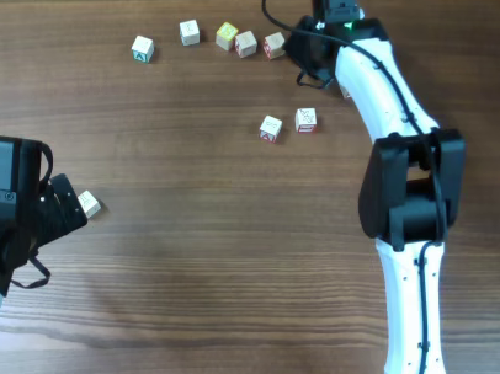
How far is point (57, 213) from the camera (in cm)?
64.4
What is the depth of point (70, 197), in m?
0.664
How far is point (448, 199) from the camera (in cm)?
62.8
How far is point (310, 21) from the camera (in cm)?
90.4
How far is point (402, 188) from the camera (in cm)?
61.5
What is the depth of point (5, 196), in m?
0.513
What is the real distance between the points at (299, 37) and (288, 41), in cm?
1.9
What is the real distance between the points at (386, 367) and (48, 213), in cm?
46.2
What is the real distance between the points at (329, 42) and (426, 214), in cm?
26.9
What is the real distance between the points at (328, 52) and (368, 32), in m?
0.056
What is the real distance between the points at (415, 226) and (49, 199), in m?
0.418
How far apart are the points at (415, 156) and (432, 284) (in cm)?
15.1
